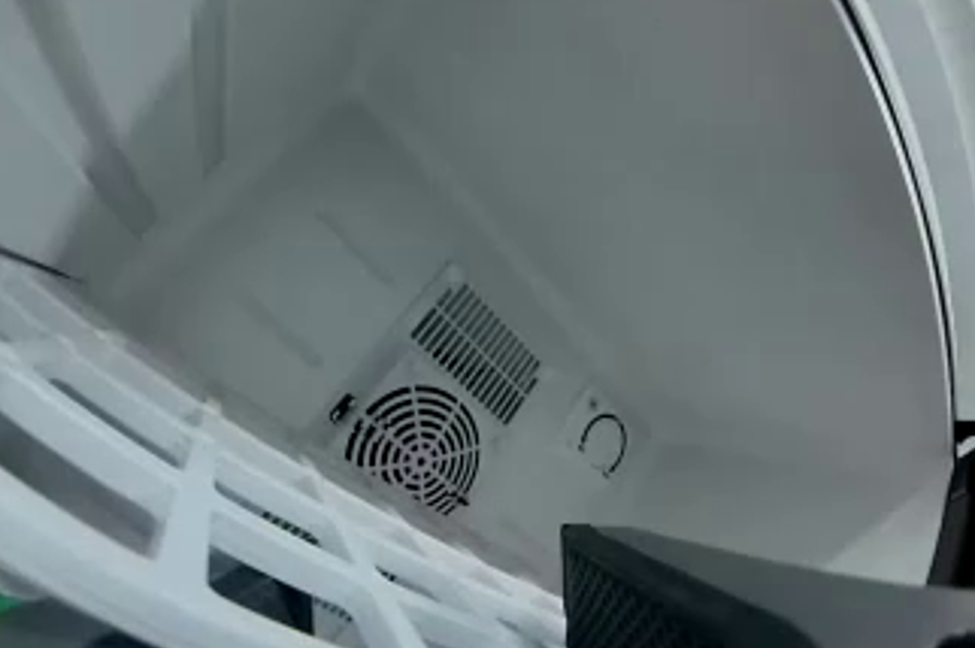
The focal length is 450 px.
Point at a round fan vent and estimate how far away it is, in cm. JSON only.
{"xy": [416, 440], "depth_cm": 23.5}
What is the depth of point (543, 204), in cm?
22.7
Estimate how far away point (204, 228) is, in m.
0.207
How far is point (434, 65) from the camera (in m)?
0.195
